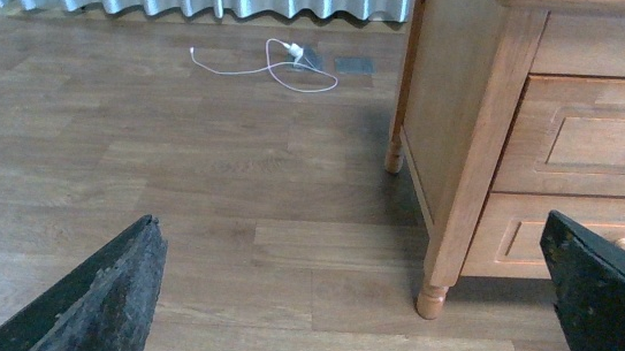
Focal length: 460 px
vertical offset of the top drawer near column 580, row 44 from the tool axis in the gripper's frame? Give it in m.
0.066 meters down.

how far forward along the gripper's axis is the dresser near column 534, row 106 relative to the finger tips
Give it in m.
0.338 meters.

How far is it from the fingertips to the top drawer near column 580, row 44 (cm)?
42.1 centimeters.

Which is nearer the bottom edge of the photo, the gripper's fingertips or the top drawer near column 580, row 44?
The gripper's fingertips.

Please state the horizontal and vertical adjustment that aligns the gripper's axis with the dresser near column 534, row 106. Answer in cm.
22.5 centimeters to the right, then 13.2 centimeters down.

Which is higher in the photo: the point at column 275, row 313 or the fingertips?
The fingertips.

